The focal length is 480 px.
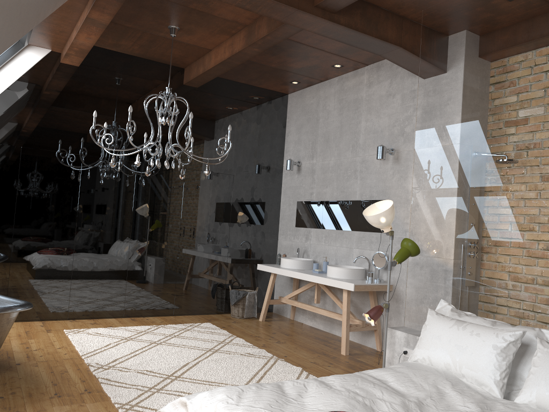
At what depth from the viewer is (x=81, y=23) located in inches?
178

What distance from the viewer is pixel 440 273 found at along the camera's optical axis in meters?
3.94

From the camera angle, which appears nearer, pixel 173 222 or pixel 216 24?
pixel 216 24

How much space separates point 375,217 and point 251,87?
12.9 ft

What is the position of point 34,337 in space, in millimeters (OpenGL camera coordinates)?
(-2439, -1335, -4822)

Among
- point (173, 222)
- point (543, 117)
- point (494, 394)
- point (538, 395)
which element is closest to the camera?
point (538, 395)

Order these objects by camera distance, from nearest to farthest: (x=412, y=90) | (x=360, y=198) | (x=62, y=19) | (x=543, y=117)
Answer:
(x=543, y=117), (x=62, y=19), (x=412, y=90), (x=360, y=198)

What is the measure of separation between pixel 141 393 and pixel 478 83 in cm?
351

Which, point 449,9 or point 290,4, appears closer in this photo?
point 290,4

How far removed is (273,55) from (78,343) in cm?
387

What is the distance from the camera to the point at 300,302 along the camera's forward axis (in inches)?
244

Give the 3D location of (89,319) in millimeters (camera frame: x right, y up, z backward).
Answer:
(-2259, -1393, -5814)

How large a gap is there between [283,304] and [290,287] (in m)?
0.31

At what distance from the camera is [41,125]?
18.2 feet

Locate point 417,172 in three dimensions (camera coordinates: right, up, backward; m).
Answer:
(1.28, 0.30, -4.24)

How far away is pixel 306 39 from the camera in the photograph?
5.21 meters

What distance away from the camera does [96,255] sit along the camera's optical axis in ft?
19.3

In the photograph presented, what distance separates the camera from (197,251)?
6588 millimetres

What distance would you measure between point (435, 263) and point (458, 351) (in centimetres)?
108

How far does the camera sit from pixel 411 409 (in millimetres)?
2527

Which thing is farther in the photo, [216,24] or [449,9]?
[216,24]

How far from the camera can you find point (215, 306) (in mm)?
6735

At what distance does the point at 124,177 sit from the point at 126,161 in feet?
0.68
